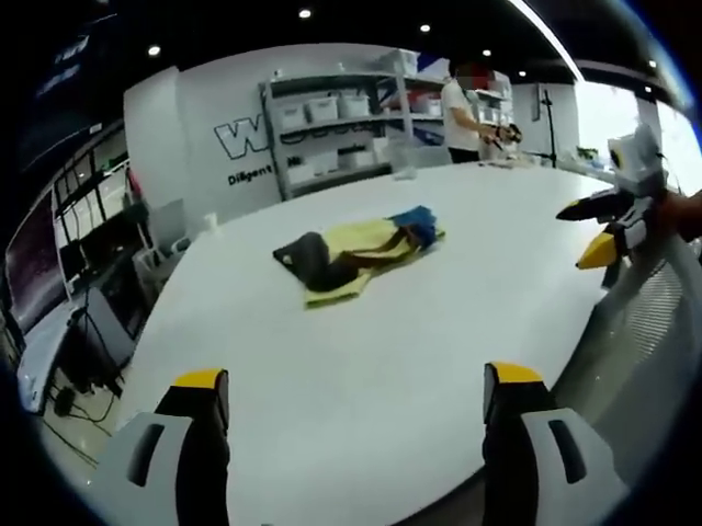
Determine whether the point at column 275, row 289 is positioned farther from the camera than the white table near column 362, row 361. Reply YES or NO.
YES
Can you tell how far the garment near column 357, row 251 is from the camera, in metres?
0.38 m
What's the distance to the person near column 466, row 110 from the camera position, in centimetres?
134 cm
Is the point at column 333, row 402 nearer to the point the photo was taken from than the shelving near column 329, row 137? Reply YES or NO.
YES
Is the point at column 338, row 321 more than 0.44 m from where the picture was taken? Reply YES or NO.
NO
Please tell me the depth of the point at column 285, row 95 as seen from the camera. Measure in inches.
86 in
